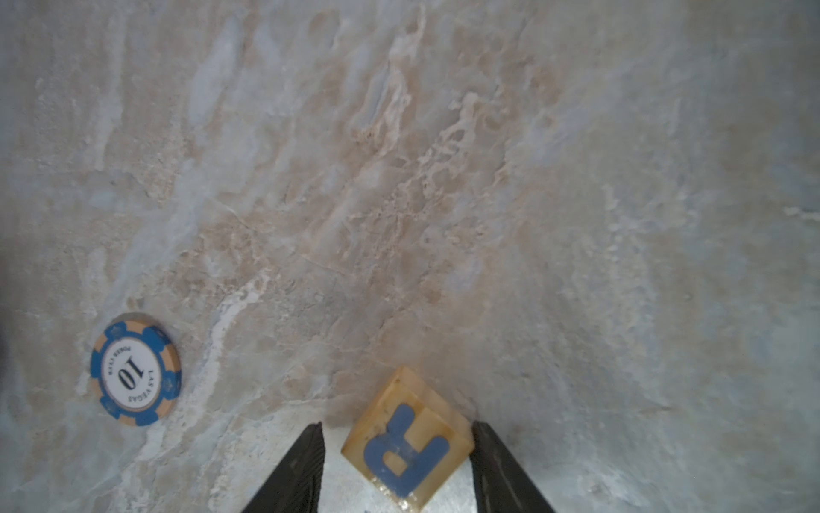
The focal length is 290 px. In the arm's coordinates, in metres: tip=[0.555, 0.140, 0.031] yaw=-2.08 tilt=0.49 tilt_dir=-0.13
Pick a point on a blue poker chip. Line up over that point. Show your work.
Blue poker chip: pixel (136, 372)
Where the gripper would land: (391, 441)
Error right in the picture ≈ -0.104 m
Error up in the picture ≈ 0.014 m
Picture right, in the arm's axes = (cos(yaw), sin(yaw)) = (cos(-2.08), sin(-2.08)) = (-0.487, -0.873)
Picture up, in the arm's axes = (-sin(yaw), cos(yaw)) = (0.873, -0.487)
Move = error right · picture right + error up · picture up = -0.104 · (-0.487, -0.873) + 0.014 · (0.873, -0.487) = (0.063, 0.084) m
New position = tip + move = (0.555, 0.140) + (0.063, 0.084) = (0.618, 0.224) m
Length of the move = √(0.063² + 0.084²) = 0.105 m
Lined up before the move (within 0.02 m)? 0.105 ≥ 0.02, so no
